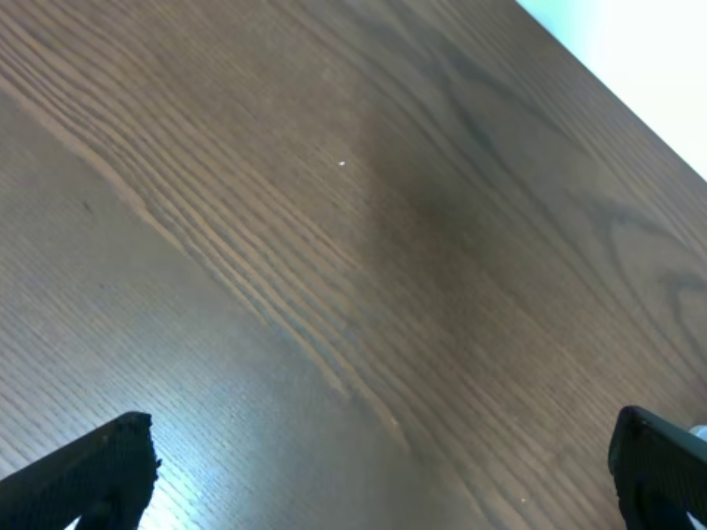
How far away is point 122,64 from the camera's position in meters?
0.363

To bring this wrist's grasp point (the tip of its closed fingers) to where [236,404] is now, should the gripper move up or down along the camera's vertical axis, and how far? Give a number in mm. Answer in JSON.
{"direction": "down", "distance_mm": 64}

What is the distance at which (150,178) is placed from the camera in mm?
353

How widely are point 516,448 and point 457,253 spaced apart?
156 millimetres

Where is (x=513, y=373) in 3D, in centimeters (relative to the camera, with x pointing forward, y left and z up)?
(36.8, -12.5, -8.5)

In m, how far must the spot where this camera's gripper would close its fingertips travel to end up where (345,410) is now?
0.262

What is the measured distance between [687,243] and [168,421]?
0.445 metres

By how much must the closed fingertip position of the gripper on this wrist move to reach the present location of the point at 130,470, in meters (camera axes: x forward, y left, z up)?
(-0.006, 0.044, -0.004)

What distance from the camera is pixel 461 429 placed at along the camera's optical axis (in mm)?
357

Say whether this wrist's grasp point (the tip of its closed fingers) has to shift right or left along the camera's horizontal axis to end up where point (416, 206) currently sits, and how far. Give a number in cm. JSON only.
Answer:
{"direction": "right", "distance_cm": 4.7}

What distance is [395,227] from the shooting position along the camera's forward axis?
37.2cm

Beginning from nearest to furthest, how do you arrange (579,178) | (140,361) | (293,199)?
1. (140,361)
2. (293,199)
3. (579,178)

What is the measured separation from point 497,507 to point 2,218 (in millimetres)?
409

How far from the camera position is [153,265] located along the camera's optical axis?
0.344m

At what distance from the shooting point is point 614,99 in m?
0.417

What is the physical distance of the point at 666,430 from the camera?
0.079 meters

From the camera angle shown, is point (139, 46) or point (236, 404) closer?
point (236, 404)

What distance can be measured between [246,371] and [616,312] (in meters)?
0.300

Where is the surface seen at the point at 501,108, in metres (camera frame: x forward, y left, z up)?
(0.400, -0.126, 0.133)

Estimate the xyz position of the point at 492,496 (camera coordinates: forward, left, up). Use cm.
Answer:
(35.2, -10.4, -17.4)

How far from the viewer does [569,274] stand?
0.386 meters

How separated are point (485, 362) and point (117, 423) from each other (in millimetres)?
317

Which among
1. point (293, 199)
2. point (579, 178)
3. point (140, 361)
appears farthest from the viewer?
point (579, 178)

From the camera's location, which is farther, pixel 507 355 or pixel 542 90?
pixel 542 90

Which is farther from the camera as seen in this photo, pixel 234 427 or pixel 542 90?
pixel 542 90

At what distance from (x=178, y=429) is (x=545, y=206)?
32.9 centimetres

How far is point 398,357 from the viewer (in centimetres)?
35.8
